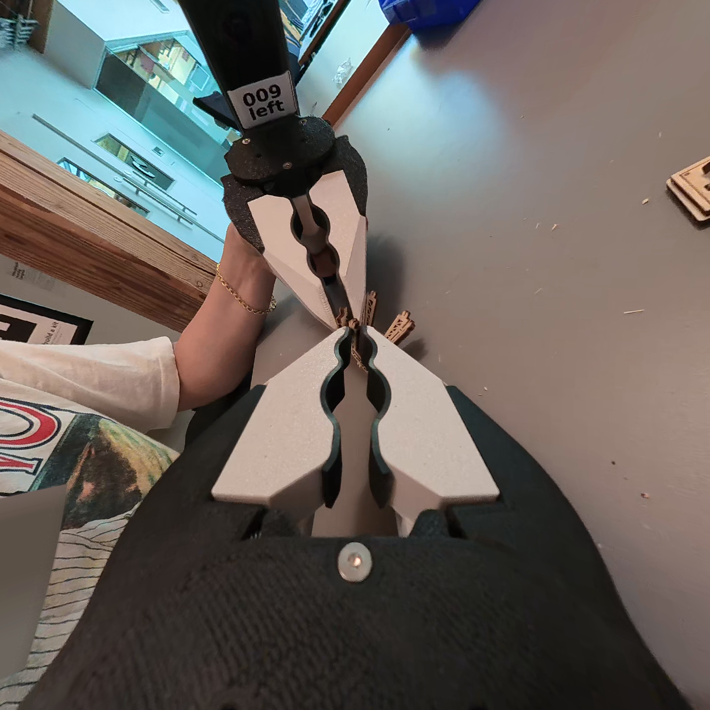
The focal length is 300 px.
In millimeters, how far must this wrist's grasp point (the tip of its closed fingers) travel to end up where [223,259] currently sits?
220

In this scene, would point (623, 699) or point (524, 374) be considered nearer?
point (623, 699)

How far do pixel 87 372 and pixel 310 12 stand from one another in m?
5.668

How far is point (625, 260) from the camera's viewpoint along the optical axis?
11.6 centimetres

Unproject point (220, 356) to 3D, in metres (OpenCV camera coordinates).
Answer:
(-0.168, 0.002, 0.372)

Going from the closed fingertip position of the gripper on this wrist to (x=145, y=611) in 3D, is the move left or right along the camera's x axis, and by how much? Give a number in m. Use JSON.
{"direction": "left", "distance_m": 0.031}

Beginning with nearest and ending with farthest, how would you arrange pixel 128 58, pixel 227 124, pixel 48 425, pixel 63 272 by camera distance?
pixel 48 425 → pixel 63 272 → pixel 227 124 → pixel 128 58

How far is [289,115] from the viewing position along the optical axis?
0.666ft

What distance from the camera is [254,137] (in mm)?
199

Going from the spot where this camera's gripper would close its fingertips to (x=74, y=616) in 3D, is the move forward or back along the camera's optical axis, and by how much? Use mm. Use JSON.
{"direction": "forward", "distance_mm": 65}

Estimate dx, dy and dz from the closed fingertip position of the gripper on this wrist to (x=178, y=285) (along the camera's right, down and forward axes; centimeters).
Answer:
(-44.5, -16.0, 59.6)

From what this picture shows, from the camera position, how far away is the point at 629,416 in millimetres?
96

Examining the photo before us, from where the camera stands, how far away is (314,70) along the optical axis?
41.54 inches

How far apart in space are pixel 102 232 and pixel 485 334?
847 millimetres

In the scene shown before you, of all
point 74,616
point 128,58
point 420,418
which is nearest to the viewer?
point 420,418

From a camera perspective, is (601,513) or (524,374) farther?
(524,374)

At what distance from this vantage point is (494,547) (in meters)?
0.055

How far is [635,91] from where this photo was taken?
14.4 centimetres

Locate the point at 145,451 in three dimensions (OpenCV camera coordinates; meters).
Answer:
(-0.216, 0.100, 0.308)

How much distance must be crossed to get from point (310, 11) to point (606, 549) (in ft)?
20.247

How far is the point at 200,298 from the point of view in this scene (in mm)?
785

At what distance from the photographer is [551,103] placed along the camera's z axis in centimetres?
18.1

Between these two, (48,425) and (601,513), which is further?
(48,425)

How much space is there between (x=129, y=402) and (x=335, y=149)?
35.3cm

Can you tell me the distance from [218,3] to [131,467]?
1.156 ft

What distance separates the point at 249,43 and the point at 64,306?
372.7 cm

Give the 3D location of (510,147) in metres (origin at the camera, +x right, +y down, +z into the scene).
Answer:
(0.099, -0.133, 0.191)
